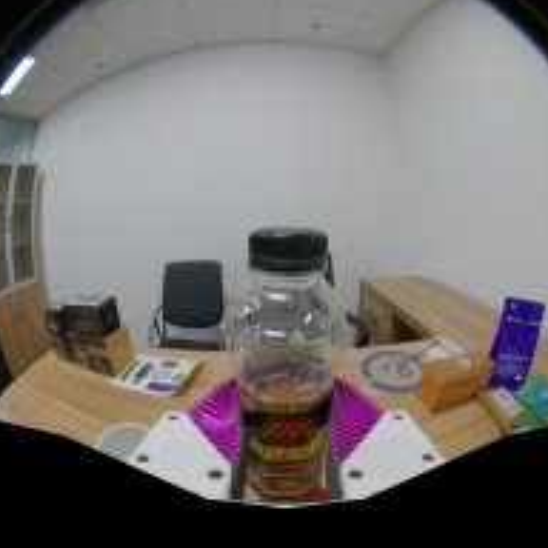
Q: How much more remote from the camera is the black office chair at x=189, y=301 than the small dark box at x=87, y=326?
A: 1.00m.
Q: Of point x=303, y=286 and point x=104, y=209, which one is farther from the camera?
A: Point x=104, y=209.
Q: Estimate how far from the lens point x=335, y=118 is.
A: 1.49m.
